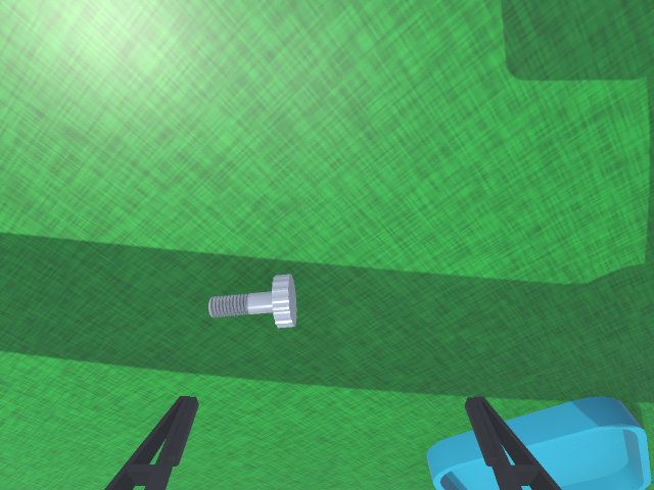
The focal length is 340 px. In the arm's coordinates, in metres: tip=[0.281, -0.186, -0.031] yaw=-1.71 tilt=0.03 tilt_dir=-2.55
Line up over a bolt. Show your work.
Bolt: at (261, 302)
Spot straight below the gripper: (327, 279)
Gap right in the image ≈ -0.030 m
Gap up in the image ≈ 0.000 m
Image right, in the arm's axes = (cos(yaw), sin(yaw)) = (cos(-1.71), sin(-1.71)) = (-0.139, -0.990)
Image up, in the arm's axes = (-sin(yaw), cos(yaw)) = (0.990, -0.139)
Move = gap right · image right + gap up · image up = -0.030 · (-0.139, -0.990) + 0.000 · (0.990, -0.139) = (0.004, 0.030) m
Target = tip + move = (0.281, -0.186) + (0.004, 0.030) = (0.285, -0.156) m
Length of the move = √(0.004² + 0.030²) = 0.030 m
Already lined up (within 0.02 m)? 0.030 ≥ 0.02, so no
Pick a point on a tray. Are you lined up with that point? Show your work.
Tray: at (562, 459)
Spot straight below the gripper: (327, 279)
Gap right in the image ≈ 0.189 m
Gap up in the image ≈ -0.187 m
Image right, in the arm's axes = (cos(yaw), sin(yaw)) = (cos(-1.71), sin(-1.71)) = (-0.139, -0.990)
Image up, in the arm's axes = (-sin(yaw), cos(yaw)) = (0.990, -0.139)
Move = gap right · image right + gap up · image up = 0.189 · (-0.139, -0.990) + (-0.187) · (0.990, -0.139) = (-0.211, -0.161) m
Target = tip + move = (0.281, -0.186) + (-0.211, -0.161) = (0.070, -0.347) m
Length of the move = √((-0.211)² + (-0.161)²) = 0.265 m
Lined up (within 0.02 m)? 0.265 ≥ 0.02, so no
